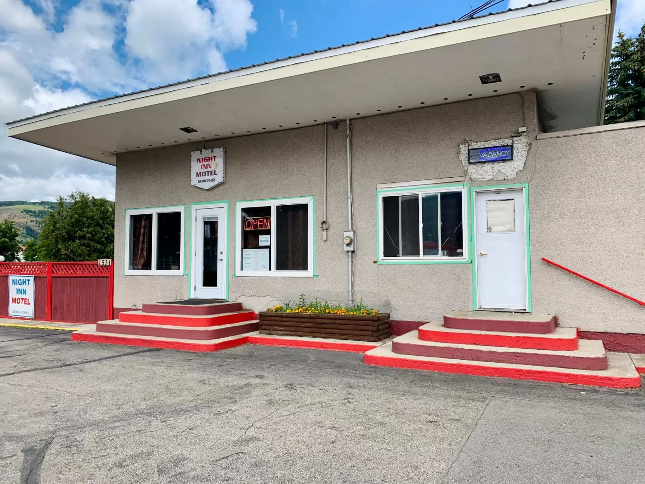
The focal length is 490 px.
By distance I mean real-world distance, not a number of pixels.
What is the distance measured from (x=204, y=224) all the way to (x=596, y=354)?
317 inches

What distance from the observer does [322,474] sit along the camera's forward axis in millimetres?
3371

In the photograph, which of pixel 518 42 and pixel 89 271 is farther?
pixel 89 271

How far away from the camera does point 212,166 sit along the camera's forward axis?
426 inches

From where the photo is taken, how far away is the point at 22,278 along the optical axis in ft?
44.2

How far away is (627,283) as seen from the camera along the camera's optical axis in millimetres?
7133

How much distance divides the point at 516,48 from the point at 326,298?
17.5 ft

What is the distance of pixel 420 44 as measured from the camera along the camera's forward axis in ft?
21.4

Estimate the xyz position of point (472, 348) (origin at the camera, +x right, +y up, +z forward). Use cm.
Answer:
(201, -143, 655)

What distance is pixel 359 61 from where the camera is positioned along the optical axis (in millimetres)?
6910

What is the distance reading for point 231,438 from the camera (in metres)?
4.09

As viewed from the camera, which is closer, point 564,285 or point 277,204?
point 564,285

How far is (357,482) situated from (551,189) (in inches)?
238

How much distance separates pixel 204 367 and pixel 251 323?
2623mm

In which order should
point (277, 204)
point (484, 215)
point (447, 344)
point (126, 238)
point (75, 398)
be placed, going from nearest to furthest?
1. point (75, 398)
2. point (447, 344)
3. point (484, 215)
4. point (277, 204)
5. point (126, 238)

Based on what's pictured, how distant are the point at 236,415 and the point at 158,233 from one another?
7.76 meters

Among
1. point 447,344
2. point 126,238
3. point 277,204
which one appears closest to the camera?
point 447,344

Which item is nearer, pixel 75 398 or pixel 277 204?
pixel 75 398

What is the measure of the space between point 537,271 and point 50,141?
10644mm

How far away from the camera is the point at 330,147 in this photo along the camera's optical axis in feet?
31.3

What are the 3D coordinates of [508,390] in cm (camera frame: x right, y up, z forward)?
(209, -167, 548)

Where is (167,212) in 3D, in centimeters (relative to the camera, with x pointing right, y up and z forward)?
(-363, 69, 1148)

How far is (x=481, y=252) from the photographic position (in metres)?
8.16
